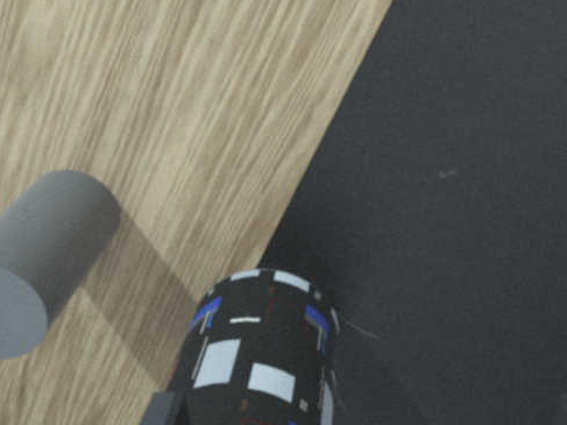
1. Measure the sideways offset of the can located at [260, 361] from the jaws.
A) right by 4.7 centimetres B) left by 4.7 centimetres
B
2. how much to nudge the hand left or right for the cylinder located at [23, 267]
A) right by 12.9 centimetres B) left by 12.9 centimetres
B
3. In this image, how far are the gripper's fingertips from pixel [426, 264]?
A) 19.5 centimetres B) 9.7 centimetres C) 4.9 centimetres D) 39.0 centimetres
A
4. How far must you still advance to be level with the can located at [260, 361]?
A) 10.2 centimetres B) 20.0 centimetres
A
